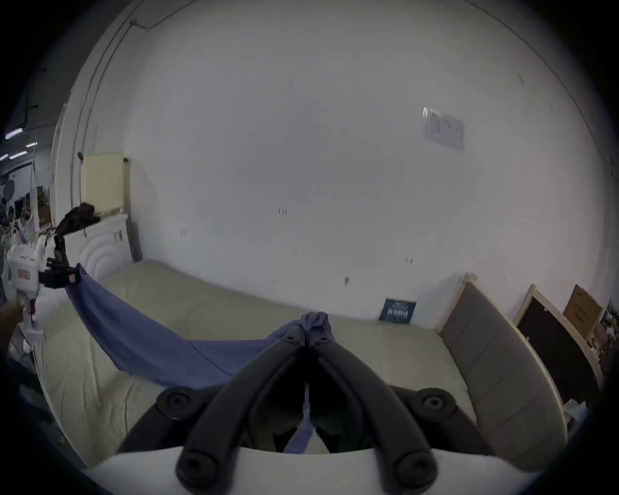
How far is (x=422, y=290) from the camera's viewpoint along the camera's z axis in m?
0.792

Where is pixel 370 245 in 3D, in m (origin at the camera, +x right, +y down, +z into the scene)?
(0.266, -0.013, 0.777)

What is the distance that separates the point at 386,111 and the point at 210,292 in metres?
1.221

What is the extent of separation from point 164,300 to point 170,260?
0.429m

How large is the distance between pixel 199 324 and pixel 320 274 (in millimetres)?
600

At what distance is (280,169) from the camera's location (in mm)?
737

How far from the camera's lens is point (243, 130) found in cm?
70.2

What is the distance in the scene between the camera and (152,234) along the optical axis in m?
1.013

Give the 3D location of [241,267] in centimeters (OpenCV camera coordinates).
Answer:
(-36.1, 10.2, 92.3)

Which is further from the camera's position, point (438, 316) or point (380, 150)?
point (438, 316)

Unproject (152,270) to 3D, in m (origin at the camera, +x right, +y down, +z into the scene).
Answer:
(-1.036, 0.149, 0.915)

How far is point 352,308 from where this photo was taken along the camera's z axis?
887mm

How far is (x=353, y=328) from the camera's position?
30.98 inches

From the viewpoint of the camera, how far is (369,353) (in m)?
0.637

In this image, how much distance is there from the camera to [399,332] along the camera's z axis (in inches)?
30.12

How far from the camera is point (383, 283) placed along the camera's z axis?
2.691 ft

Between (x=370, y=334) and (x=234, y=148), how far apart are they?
1.073 m

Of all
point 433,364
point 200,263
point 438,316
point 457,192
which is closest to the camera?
point 433,364

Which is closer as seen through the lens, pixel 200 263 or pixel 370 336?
pixel 370 336

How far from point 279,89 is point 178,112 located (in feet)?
2.147

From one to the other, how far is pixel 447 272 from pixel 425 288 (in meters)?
0.140

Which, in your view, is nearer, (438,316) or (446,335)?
(446,335)

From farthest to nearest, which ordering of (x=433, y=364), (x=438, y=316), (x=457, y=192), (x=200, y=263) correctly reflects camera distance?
(x=200, y=263) > (x=438, y=316) > (x=457, y=192) > (x=433, y=364)
